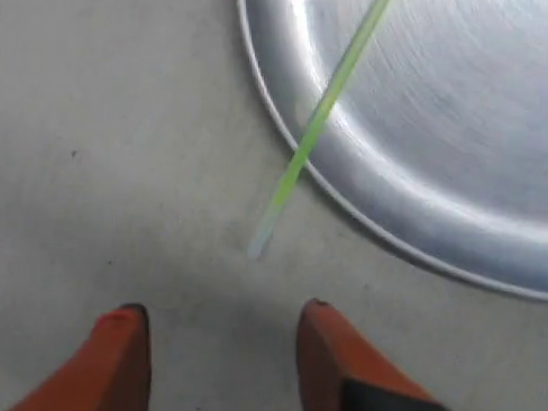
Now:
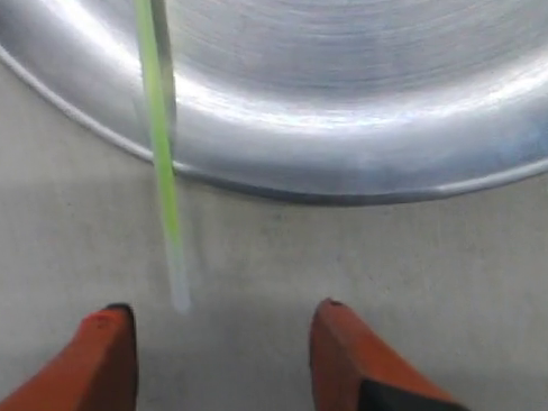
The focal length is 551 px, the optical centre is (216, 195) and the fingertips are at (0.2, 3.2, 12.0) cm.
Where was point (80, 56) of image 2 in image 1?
[287, 60]
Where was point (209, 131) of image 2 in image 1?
[333, 151]
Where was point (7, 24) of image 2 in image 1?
[259, 14]
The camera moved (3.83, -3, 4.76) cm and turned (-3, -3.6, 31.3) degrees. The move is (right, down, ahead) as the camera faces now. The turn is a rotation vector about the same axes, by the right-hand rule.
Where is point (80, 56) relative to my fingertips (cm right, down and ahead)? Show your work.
In image 1: (287, 60)
Lens distortion: small
Corrected for the turn = (287, 60) rotated by (3, 3.6, -31.3) degrees = (232, 2)
Shift in x = 232 - 80 = 152 px
Pixels from centre = 232 - 216 = 16 px
Depth = (focal length × move right - pixels from centre × move ahead) / shift = (551 × 3.83 - 16 × 4.76) / 152 = (2110.33 - 76.16) / 152 = 2034.17 / 152 = 13.4 cm
Right of the camera = (x - centre x) × depth / focal length = (80 - 216) × 13.4 / 551 = -3.3 cm
Down from the camera = (y - centre y) × depth / focal length = (56 - 195) × 13.4 / 551 = -3.4 cm
From the fingertips = (right, down, depth) - fingertips = (-3.3, -3.4, 13.4) - (0.2, 3.2, 12.0) = (-3.5, -6.6, 1.4) cm
Would closing now pinch that exact spot? no
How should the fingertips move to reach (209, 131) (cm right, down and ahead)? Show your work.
In image 1: (333, 151)
Lens distortion: small
Corrected for the turn = (333, 151) rotated by (3, 3.6, -31.3) degrees = (320, 57)
Shift in x = 320 - 209 = 111 px
Pixels from centre = 320 - 216 = 104 px
Depth = (focal length × move right - pixels from centre × move ahead) / shift = (551 × 3.83 - 104 × 4.76) / 111 = (2110.33 - 495.04) / 111 = 1615.29 / 111 = 14.6 cm
Right of the camera = (x - centre x) × depth / focal length = (209 - 216) × 14.6 / 551 = -0.2 cm
Down from the camera = (y - centre y) × depth / focal length = (131 - 195) × 14.6 / 551 = -1.7 cm
From the fingertips = (right, down, depth) - fingertips = (-0.2, -1.7, 14.6) - (0.2, 3.2, 12.0) = (-0.4, -4.9, 2.6) cm
Would closing now pinch that exact spot? no
